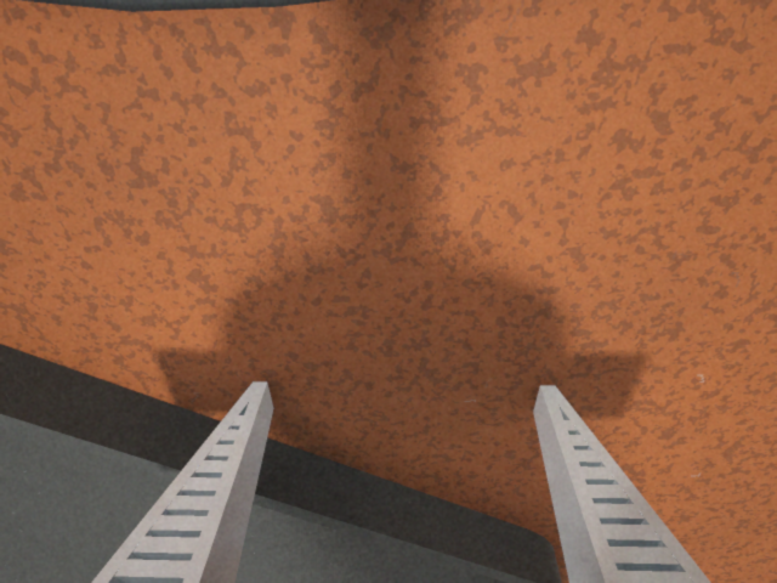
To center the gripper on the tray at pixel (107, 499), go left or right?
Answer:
left
